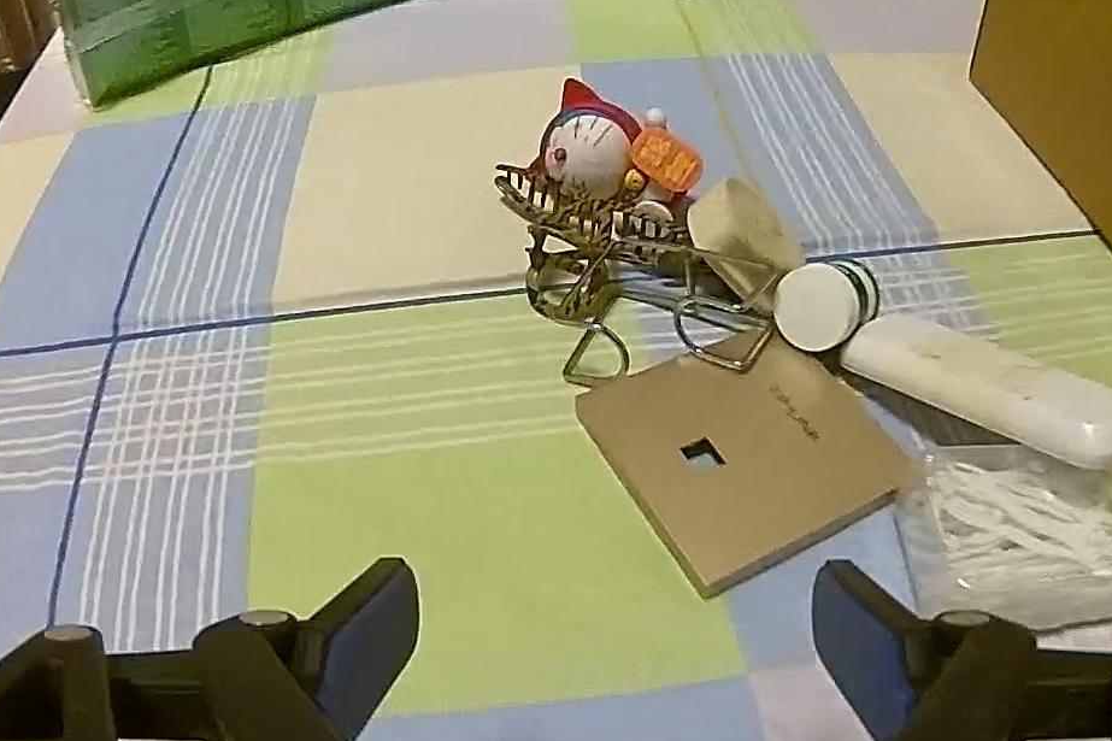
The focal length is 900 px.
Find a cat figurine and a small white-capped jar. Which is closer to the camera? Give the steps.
Cat figurine: at (601, 146), depth ≈ 36.5 cm
Small white-capped jar: at (818, 305), depth ≈ 32.3 cm
Compare the depths: 32.3 < 36.5
Closer: small white-capped jar
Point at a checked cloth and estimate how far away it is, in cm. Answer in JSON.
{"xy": [186, 363], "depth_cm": 32.6}
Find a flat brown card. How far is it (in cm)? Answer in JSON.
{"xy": [746, 465], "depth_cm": 29.2}
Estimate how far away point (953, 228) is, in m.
0.396
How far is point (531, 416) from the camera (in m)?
0.315
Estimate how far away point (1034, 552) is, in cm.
25.1
